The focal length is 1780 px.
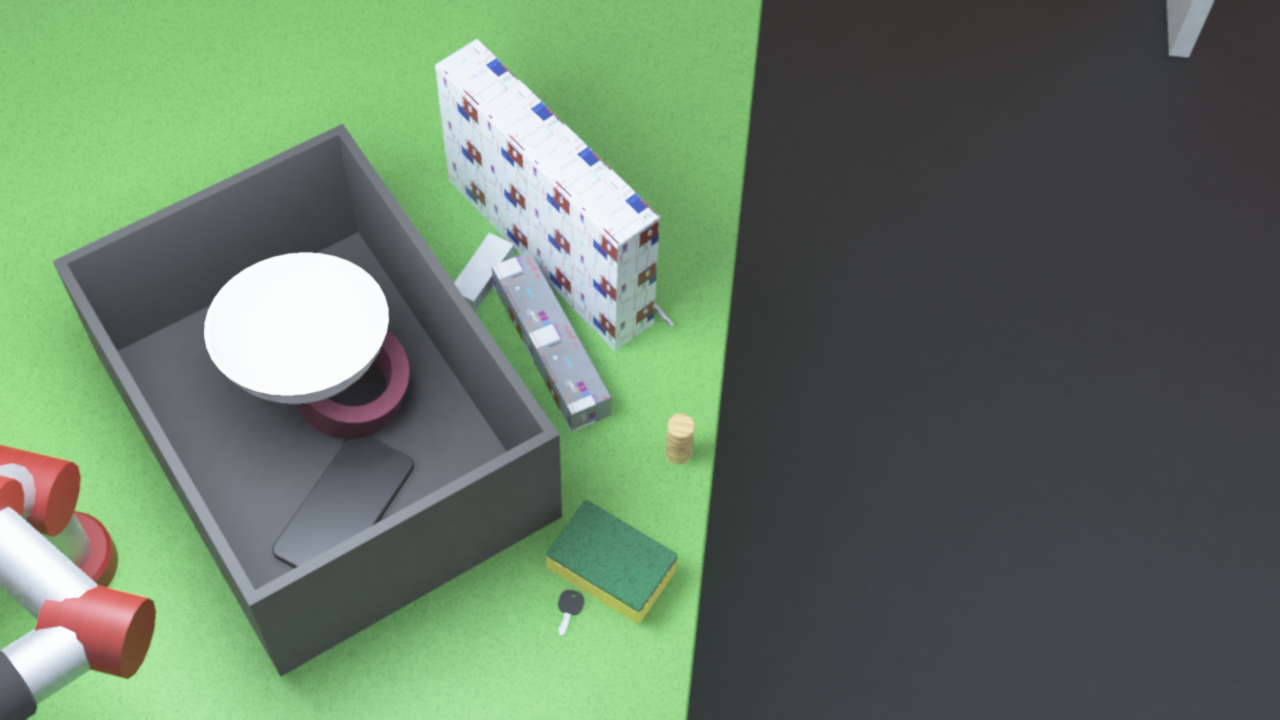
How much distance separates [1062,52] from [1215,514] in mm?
809

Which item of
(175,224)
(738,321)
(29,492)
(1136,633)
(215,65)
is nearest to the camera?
(29,492)

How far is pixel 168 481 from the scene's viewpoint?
1.715 metres

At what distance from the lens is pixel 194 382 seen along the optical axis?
1.767 m

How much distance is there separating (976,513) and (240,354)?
44.60 inches

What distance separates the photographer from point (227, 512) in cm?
169.7

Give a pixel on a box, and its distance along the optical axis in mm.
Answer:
[551,342], 1758 mm

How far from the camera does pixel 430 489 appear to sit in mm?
1714

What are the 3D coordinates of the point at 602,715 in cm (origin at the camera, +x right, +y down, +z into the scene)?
(-3.4, 32.1, 160.9)

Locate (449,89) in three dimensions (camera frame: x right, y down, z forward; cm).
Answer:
(-18.6, -26.4, 174.1)

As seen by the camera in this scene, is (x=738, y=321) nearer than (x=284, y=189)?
No

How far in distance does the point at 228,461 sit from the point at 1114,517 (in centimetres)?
125.2

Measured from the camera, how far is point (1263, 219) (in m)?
2.665

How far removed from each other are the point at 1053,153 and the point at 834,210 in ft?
1.174

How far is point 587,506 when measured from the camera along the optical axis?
1.674 meters

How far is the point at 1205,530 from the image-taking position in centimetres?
240.6

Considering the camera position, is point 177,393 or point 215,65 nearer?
point 177,393

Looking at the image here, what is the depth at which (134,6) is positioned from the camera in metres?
2.009
